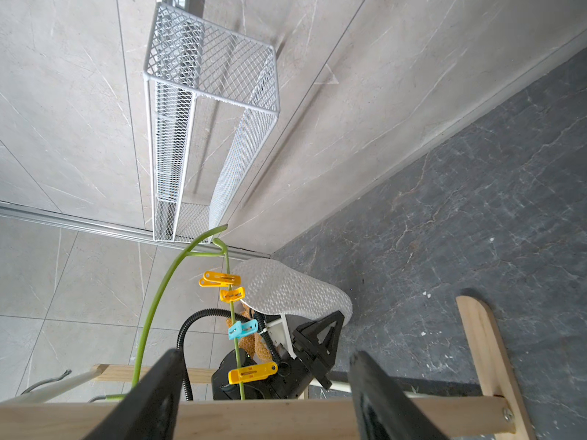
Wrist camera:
Pick the farther one: the blue-grey insole at (284, 289) or the point at (159, 366).
Answer:
the blue-grey insole at (284, 289)
Range to the point at (334, 24)? Roughly is fine.
Answer:
roughly 0.30 m
Hey, which is nearer the camera, the point at (7, 270) or the point at (310, 325)?
Answer:
the point at (310, 325)
Tell me the distance from the viewpoint to the point at (543, 198). Roughly is fine.
Answer:
roughly 0.30 m
please estimate depth for the point at (489, 383)
Roughly is fine.
Answer:
roughly 0.29 m
What depth would a depth sensor at the camera report for the point at (551, 402)? Roughly is fine.
Answer:
roughly 0.26 m
I'm wondering how far the blue-grey insole at (284, 289) is from the point at (489, 383). Roughly is fine.
Answer:
roughly 0.26 m
